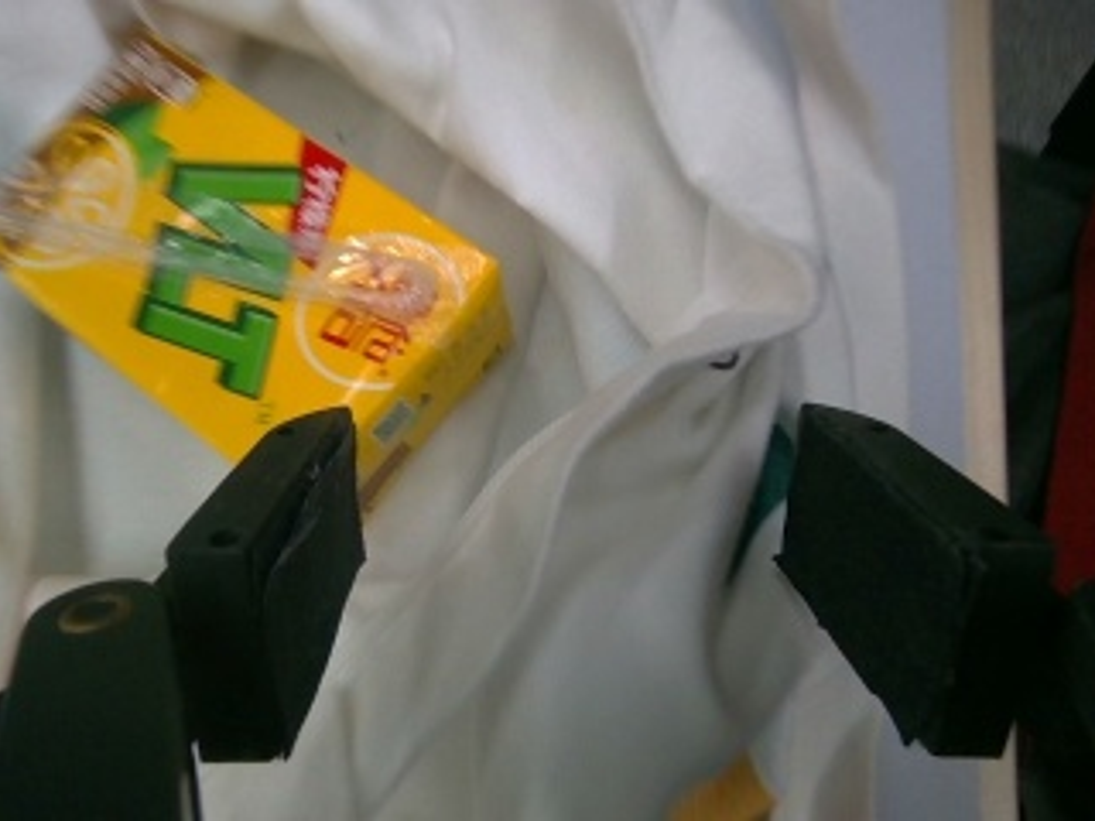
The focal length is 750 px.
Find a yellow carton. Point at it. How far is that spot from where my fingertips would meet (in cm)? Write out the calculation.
Where the fingertips would meet: pixel (566, 460), depth ≈ 11.4 cm
Yellow carton: pixel (179, 179), depth ≈ 16.1 cm
Forward = object depth − fingertip depth = 16.1 − 11.4 = 4.7 cm
Right of the fingertips ≈ -8.0 cm
Down from the fingertips ≈ -5.8 cm
Total distance = √(forward² + right² + down²) = √(4.7² + (-8.0)² + (-5.8)²) = 10.9 cm
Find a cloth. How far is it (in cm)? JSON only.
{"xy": [631, 138], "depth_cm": 17.7}
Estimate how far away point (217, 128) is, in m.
0.164
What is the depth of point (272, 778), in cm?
13.2
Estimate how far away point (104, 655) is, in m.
0.061
